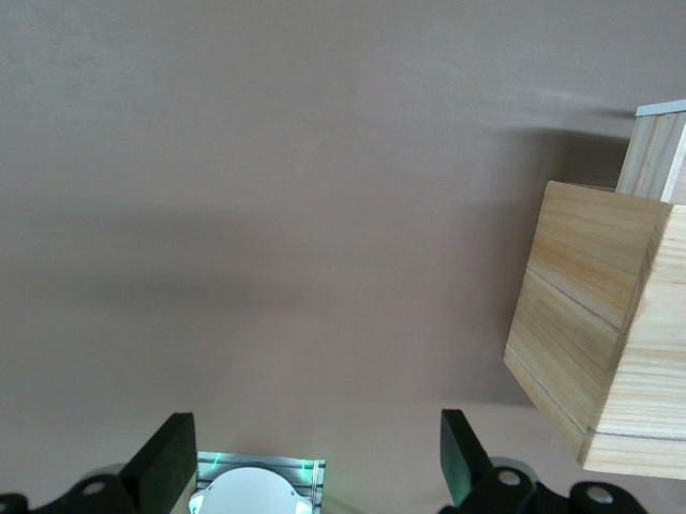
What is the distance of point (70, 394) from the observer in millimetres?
585

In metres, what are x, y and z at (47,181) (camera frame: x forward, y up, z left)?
(0.503, 0.098, 0.365)

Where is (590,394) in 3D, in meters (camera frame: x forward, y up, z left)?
(0.389, -0.126, -0.230)

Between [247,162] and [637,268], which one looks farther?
[247,162]

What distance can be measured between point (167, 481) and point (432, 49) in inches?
19.24

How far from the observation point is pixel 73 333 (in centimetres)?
55.9

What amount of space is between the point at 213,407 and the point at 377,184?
39.1 centimetres

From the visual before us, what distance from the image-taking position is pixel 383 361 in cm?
58.2

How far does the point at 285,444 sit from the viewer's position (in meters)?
0.617

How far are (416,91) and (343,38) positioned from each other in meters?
0.102

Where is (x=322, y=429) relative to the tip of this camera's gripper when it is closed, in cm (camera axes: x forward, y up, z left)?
(44.7, -18.6, 2.6)

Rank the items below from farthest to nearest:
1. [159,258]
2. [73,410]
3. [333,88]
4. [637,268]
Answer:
1. [73,410]
2. [159,258]
3. [333,88]
4. [637,268]

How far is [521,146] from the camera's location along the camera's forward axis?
50.5cm

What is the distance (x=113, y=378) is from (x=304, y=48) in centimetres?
50.7

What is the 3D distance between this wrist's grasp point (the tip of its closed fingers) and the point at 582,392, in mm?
342

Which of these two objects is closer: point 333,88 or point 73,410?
point 333,88

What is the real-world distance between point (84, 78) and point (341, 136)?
11.89 inches

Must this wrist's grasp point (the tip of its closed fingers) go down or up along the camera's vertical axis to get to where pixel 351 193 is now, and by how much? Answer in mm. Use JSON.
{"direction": "up", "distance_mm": 147}

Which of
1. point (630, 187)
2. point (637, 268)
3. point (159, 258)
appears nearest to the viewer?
point (637, 268)

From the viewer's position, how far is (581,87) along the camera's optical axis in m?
0.487

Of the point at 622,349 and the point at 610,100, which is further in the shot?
the point at 610,100

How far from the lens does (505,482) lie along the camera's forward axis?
0.101 metres

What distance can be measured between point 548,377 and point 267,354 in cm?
35.4

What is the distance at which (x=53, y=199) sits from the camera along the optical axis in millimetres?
509

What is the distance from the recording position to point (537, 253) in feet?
1.721

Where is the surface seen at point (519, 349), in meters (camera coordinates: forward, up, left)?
(0.536, -0.114, -0.224)

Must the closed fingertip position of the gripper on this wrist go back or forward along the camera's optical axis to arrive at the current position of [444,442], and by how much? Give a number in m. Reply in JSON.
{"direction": "back", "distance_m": 0.019}
